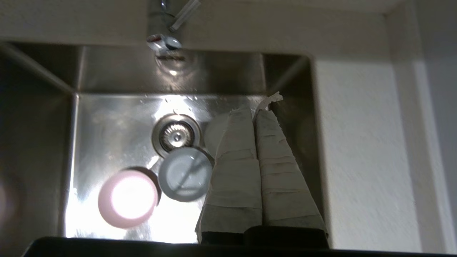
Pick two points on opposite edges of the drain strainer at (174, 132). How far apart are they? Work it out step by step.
Physical size ≈ 11.5 cm
Edges: (152, 140), (197, 125)
Size in pixels = √((197 - 152)² + (140 - 125)²) = 47 px
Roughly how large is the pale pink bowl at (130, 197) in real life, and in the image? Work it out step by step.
Physical size ≈ 12.4 cm
Edges: (102, 215), (153, 183)
Size in pixels = √((153 - 102)² + (215 - 183)²) = 60 px
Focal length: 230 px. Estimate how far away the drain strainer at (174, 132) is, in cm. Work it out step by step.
Depth = focal length · physical size / size in pixels = 230 · 11.5 / 47 = 56.3 cm
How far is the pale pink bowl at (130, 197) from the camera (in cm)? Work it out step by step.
Depth = focal length · physical size / size in pixels = 230 · 12.4 / 60 = 47.5 cm
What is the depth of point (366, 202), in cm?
37.5
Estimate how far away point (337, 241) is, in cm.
35.9
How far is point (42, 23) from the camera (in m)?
0.344
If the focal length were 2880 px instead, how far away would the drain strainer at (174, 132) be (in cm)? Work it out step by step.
Depth = focal length · physical size / size in pixels = 2880 · 11.5 / 47 = 704.7 cm
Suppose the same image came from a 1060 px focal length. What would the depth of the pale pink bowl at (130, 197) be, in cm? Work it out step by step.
Depth = focal length · physical size / size in pixels = 1060 · 12.4 / 60 = 219.1 cm
